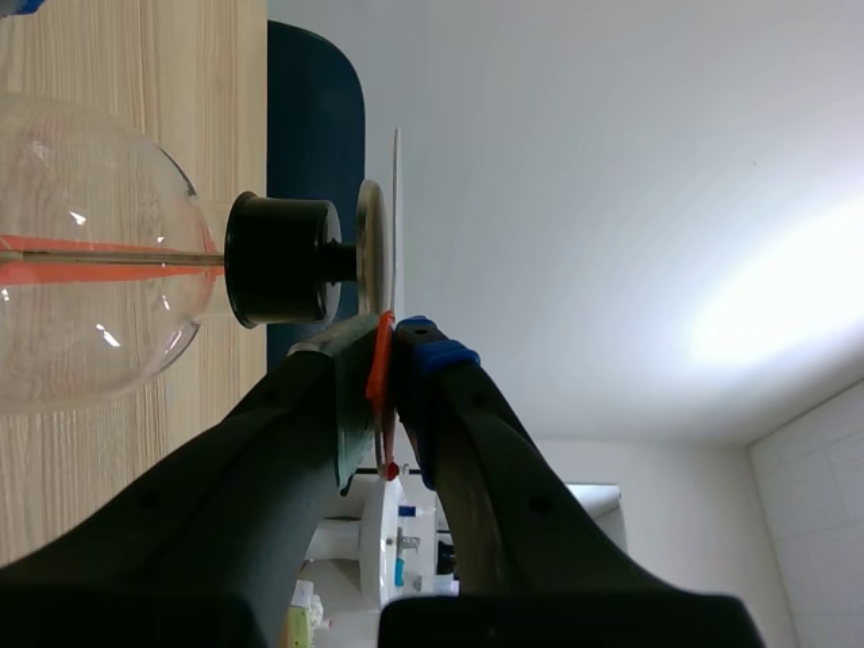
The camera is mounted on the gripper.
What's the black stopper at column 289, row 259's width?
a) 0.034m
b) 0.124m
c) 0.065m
a

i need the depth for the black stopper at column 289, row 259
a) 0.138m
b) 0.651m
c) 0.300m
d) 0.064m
a

